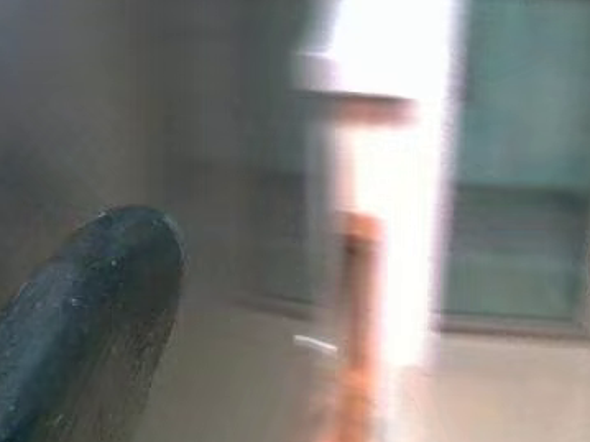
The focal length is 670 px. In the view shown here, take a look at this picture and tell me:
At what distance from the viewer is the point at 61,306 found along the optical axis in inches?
2.80

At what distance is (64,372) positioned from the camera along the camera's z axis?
72 mm

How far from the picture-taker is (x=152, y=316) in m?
0.083

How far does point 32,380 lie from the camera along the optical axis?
7.1 cm

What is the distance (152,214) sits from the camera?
105mm

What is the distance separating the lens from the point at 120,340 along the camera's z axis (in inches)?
2.98

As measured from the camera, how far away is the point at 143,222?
9.5 cm

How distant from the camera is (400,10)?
855 millimetres

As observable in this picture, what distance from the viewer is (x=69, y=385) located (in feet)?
0.242
